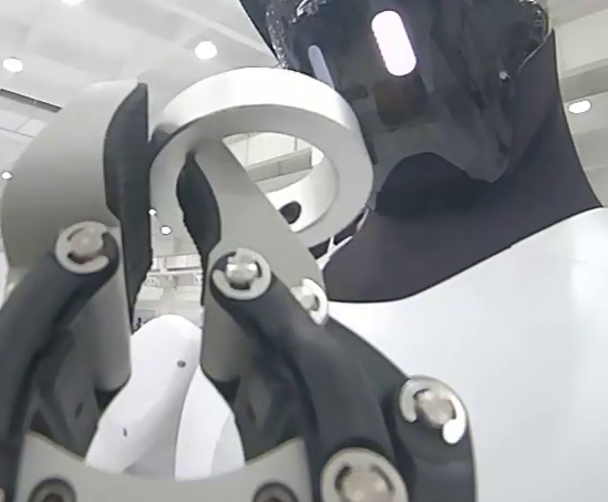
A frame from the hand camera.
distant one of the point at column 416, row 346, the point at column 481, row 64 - the point at column 481, row 64
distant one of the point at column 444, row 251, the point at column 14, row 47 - the point at column 14, row 47
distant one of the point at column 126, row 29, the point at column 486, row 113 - the point at column 126, row 29
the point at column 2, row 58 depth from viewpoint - 6393 millimetres
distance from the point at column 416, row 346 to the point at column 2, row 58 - 7875 millimetres
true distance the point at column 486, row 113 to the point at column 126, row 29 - 6927 millimetres
